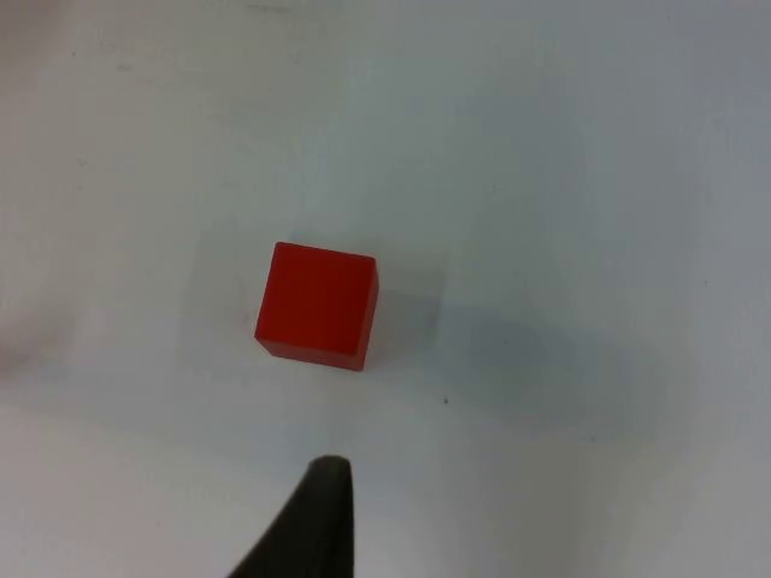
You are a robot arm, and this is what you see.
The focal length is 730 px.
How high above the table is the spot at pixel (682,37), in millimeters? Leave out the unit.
0
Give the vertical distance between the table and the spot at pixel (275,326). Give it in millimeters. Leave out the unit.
50
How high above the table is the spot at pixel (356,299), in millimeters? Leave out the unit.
51
